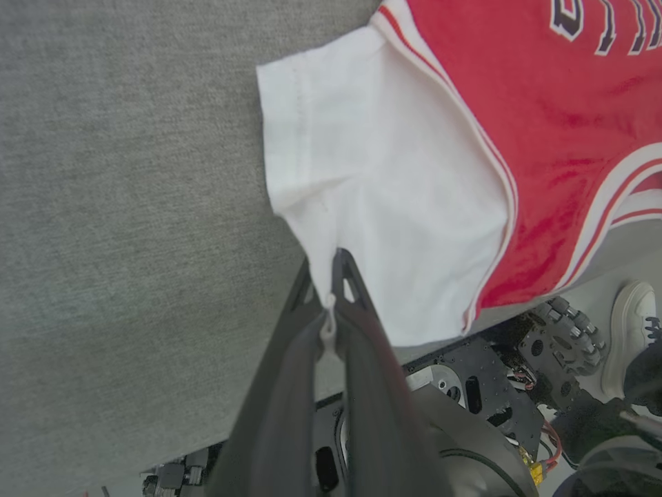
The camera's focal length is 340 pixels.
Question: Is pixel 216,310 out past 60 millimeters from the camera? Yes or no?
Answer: Yes.

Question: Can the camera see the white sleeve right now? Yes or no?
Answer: Yes.

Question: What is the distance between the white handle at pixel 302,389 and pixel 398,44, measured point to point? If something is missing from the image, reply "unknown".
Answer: unknown

